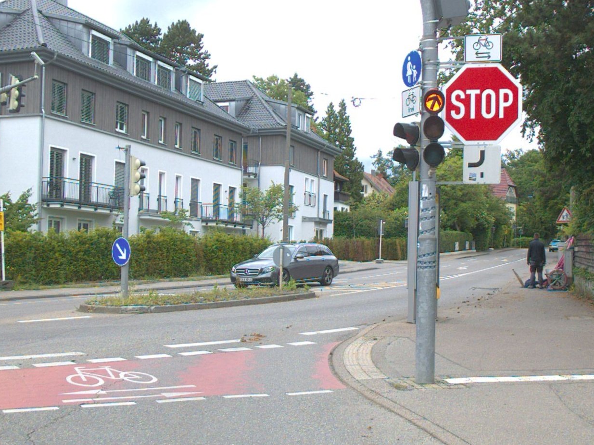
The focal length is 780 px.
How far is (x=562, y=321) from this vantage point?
14774mm

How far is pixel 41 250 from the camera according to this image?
28323mm

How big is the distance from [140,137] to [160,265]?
11.9 meters

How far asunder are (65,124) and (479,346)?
29.1 meters

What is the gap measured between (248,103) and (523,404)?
57.6m

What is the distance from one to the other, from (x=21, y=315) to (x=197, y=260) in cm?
1877

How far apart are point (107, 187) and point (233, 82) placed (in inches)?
1182

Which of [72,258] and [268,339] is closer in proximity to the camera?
[268,339]

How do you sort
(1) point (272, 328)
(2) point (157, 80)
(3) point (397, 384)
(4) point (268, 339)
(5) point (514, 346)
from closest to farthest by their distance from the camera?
(3) point (397, 384) < (5) point (514, 346) < (4) point (268, 339) < (1) point (272, 328) < (2) point (157, 80)

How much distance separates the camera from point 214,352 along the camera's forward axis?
11056mm

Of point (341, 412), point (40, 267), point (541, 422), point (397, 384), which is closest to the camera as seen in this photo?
point (541, 422)

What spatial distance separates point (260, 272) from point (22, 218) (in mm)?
15172

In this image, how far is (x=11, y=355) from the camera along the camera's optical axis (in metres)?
10.3

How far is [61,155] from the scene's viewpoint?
3696 cm

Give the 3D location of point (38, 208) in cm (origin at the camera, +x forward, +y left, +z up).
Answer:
(3509, 1167, 60)

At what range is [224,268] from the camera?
36.9 meters

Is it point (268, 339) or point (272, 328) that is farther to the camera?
point (272, 328)

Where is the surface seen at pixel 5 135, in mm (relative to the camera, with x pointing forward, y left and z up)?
(35988, 13494, 3847)

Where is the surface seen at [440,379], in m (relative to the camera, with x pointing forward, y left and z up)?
(9.05, -1.68, -1.76)

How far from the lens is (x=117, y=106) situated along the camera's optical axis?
134ft

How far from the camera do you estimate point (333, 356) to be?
437 inches

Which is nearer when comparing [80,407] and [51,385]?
[80,407]

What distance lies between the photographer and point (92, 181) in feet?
128
